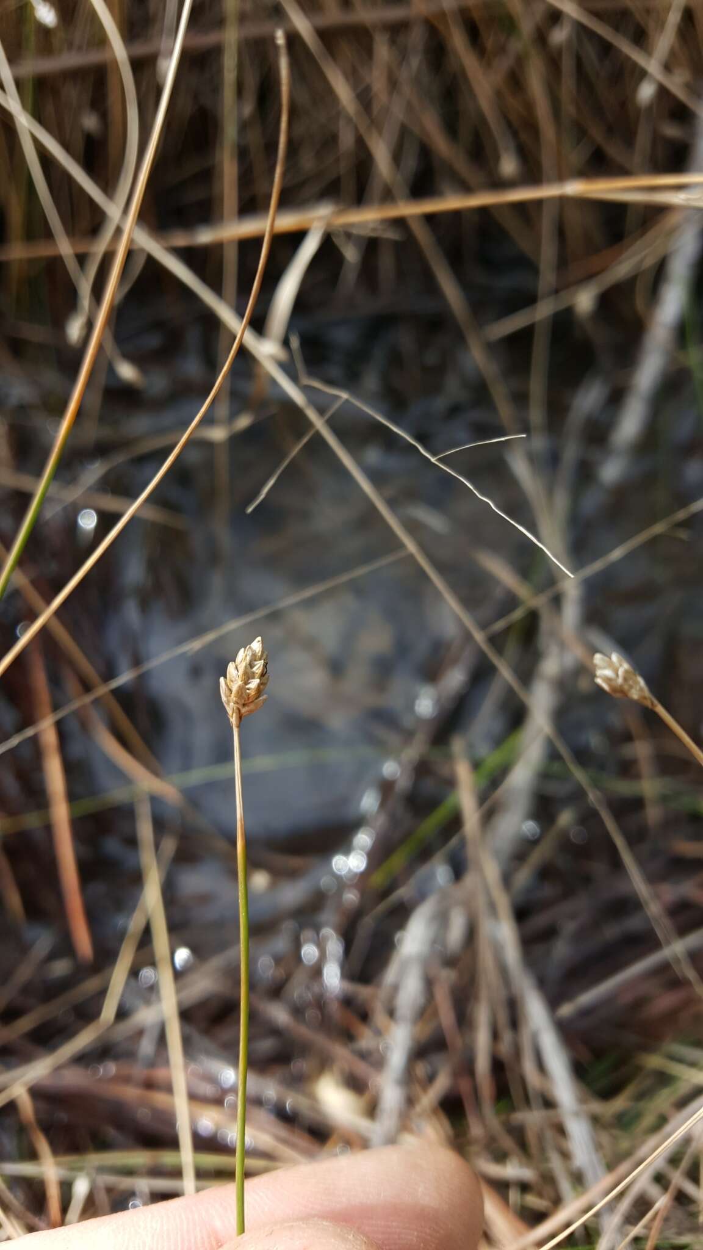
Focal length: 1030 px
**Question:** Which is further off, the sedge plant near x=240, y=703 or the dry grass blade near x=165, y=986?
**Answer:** The dry grass blade

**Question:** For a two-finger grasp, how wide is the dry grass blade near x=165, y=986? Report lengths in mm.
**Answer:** Around 2 mm

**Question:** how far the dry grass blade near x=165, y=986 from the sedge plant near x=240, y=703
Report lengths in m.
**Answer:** Around 0.120 m

